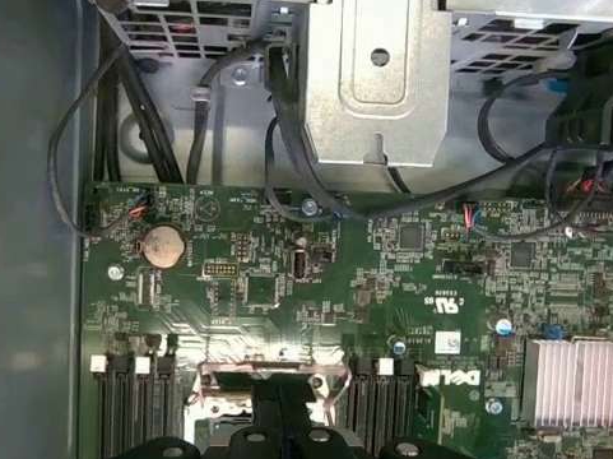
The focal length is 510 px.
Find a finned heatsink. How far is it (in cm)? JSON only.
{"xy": [572, 383], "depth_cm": 25.2}
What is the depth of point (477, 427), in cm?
26.1
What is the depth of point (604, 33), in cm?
18.4
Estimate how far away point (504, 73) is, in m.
0.255
